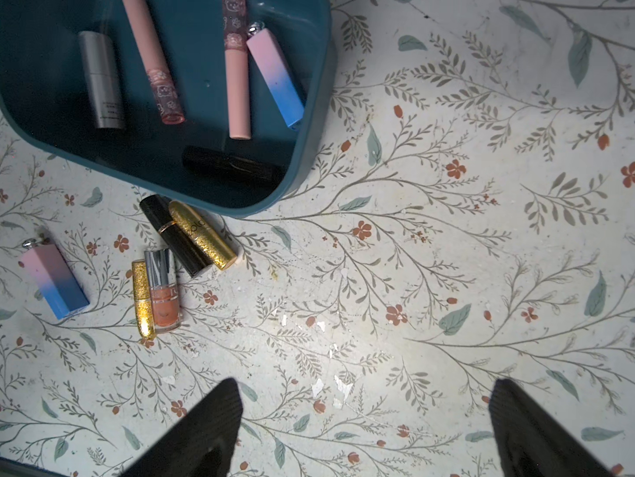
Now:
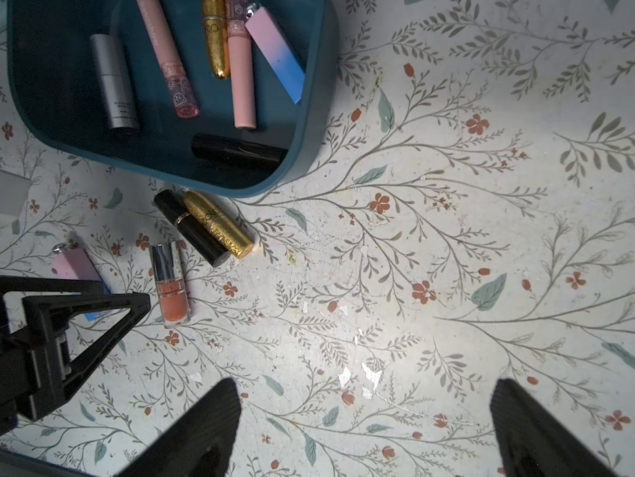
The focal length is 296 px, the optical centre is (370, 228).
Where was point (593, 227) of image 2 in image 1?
[547, 270]
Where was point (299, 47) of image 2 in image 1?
[299, 73]
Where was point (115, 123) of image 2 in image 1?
[102, 123]
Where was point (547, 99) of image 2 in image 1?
[518, 154]
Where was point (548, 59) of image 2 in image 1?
[521, 119]
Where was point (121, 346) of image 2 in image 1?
[91, 345]
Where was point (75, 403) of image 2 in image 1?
[36, 398]
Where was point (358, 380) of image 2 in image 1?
[330, 391]
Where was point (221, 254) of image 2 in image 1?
[206, 265]
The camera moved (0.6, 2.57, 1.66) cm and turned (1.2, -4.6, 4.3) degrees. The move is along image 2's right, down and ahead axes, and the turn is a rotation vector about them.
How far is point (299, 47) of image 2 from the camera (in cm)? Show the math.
Match in image 1: (299, 73)
Lens distortion: small, but non-square pixels can throw off triangulation
Estimated depth ≈ 23.7 cm
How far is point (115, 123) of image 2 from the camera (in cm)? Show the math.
Match in image 1: (102, 123)
Lens distortion: small, but non-square pixels can throw off triangulation
Estimated depth ≈ 25.5 cm
